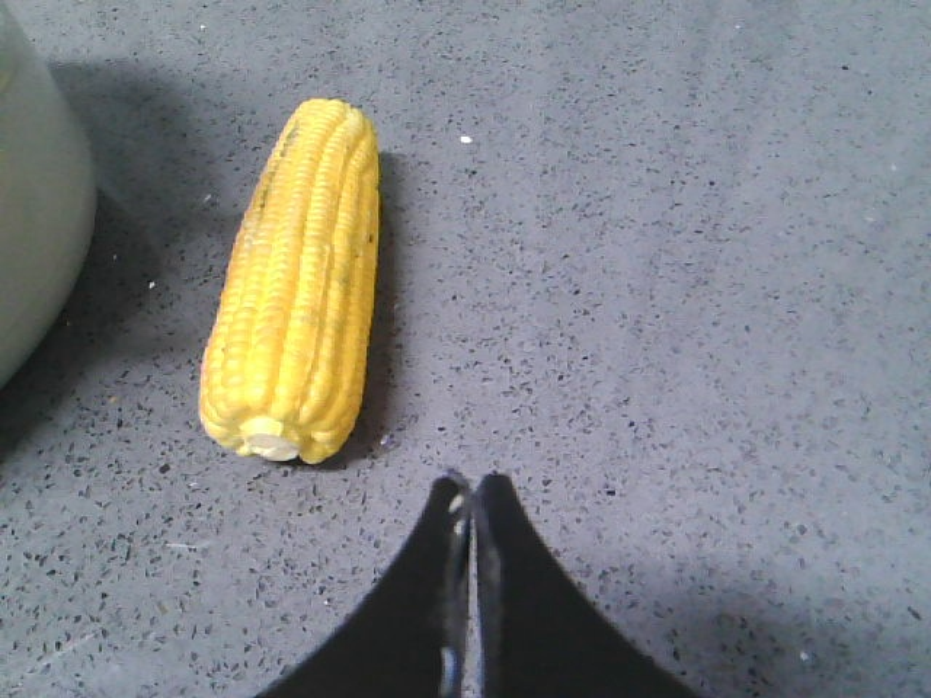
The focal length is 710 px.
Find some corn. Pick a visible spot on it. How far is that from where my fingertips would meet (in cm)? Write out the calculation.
Where the fingertips would meet: at (475, 527), depth ≈ 11.7 cm
Corn: at (282, 371), depth ≈ 21.0 cm
Ahead = object depth - fingertip depth = 21.0 - 11.7 = 9.3 cm
Right of the fingertips ≈ -5.6 cm
Down from the fingertips ≈ -2.1 cm
Total distance = √(ahead² + right² + down²) = √(9.3² + (-5.6)² + (-2.1)²) = 11.1 cm
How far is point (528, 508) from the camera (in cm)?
23.0
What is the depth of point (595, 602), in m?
0.21
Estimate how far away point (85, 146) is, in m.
0.29
